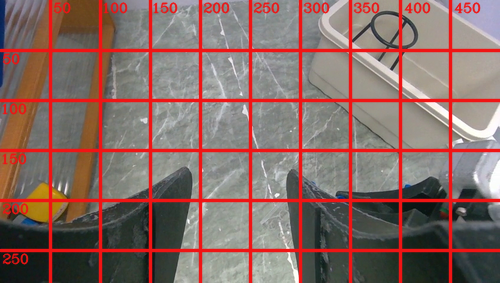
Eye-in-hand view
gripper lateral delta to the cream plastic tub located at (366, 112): right by 212 mm
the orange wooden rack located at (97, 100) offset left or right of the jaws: left by 247 mm
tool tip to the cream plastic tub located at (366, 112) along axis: 249 mm
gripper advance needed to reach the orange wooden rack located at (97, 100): 235 mm
